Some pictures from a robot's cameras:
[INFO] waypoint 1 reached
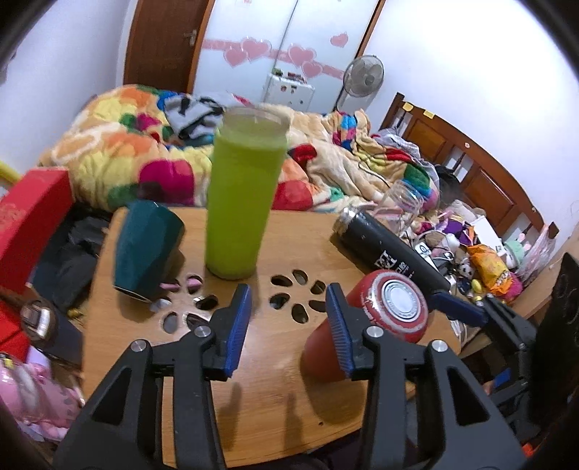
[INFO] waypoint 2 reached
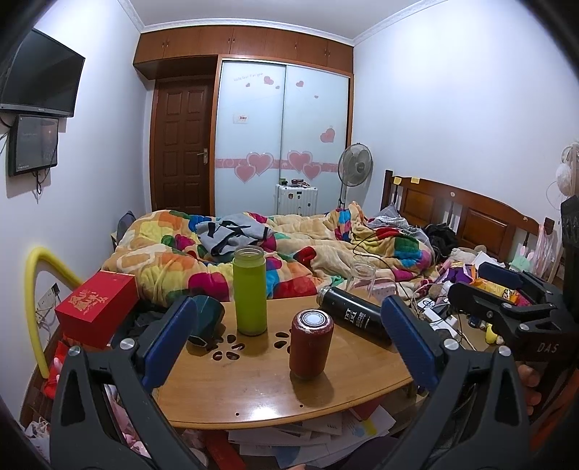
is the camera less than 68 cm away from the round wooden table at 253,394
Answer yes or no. Yes
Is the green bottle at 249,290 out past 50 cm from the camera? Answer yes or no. No
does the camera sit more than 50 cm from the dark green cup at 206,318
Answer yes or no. No
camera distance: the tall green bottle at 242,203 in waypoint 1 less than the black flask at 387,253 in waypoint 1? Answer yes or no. Yes
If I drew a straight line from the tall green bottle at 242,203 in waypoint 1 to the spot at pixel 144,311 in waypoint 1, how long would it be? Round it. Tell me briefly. approx 16 cm
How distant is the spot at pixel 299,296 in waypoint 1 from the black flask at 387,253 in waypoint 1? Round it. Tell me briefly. Close to 14 cm.
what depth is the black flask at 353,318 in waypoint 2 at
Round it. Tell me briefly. 45 cm from the camera.
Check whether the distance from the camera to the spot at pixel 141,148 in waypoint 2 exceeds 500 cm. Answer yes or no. No
